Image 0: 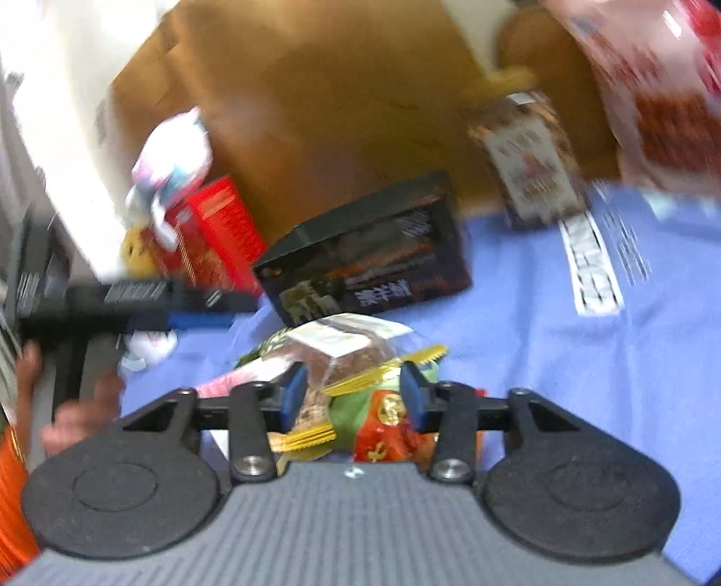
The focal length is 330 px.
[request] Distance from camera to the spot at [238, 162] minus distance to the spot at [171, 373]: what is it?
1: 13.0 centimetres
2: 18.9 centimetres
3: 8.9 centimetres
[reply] 1
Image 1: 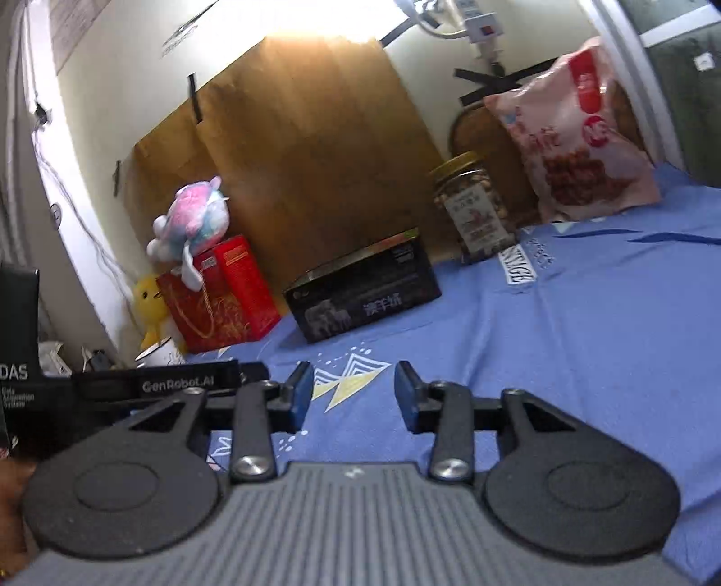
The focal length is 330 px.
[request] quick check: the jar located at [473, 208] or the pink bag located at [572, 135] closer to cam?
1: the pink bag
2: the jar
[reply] 1
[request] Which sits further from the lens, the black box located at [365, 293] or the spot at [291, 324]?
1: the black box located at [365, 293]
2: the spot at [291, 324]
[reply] 2
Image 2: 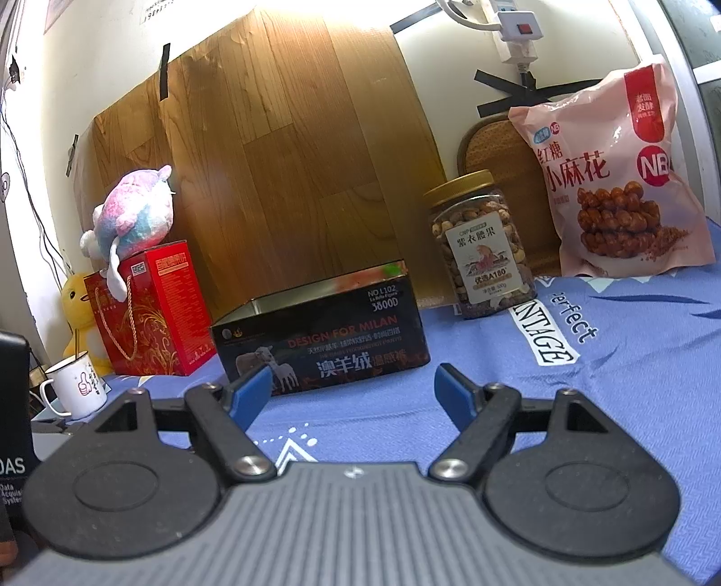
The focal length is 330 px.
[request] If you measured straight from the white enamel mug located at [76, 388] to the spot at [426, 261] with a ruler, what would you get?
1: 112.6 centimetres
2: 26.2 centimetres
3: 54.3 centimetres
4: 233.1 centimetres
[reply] 3
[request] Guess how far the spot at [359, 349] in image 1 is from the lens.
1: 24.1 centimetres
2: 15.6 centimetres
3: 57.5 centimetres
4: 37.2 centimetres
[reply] 4
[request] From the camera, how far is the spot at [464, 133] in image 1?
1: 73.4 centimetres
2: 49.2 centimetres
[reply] 2
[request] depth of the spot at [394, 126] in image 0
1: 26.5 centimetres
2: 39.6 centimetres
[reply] 2
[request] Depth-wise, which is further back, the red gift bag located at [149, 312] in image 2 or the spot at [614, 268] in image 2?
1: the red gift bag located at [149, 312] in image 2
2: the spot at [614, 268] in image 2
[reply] 1
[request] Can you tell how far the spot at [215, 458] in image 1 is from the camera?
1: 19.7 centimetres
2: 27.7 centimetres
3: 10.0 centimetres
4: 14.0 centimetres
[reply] 2
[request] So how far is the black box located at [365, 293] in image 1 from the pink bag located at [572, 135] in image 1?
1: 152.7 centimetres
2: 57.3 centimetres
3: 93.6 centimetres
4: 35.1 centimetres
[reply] 4
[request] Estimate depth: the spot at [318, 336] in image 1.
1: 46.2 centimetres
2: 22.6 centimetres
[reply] 1
